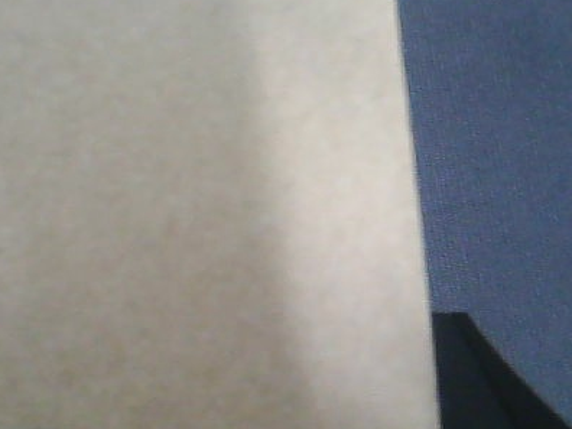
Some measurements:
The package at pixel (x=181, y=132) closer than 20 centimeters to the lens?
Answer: yes
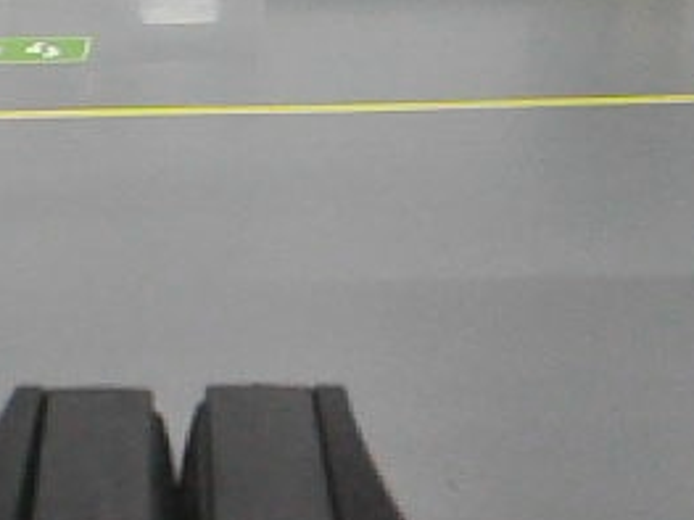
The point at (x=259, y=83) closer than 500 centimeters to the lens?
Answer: yes
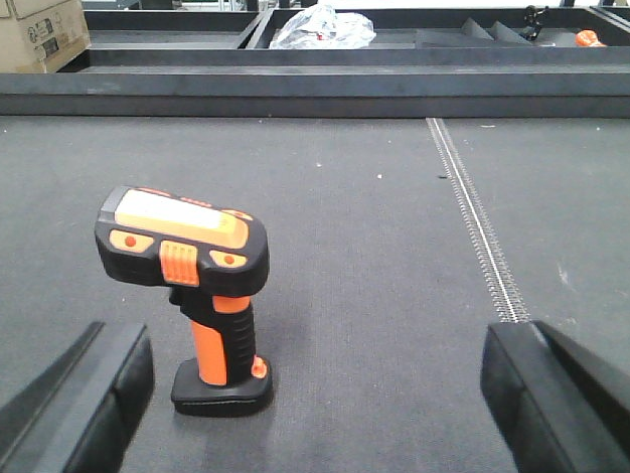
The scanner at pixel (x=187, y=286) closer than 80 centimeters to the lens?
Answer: yes
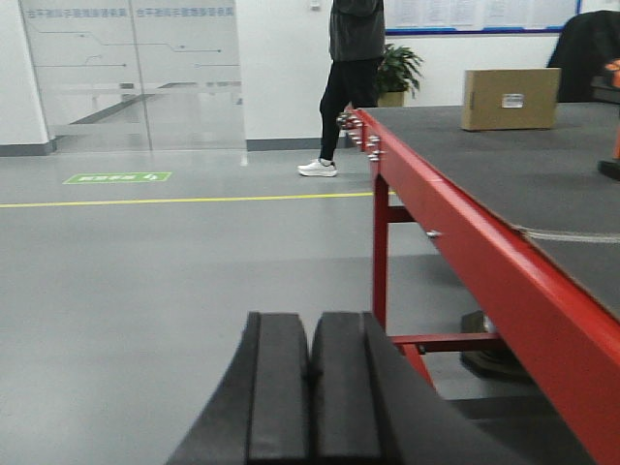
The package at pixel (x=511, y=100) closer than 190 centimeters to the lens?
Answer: yes
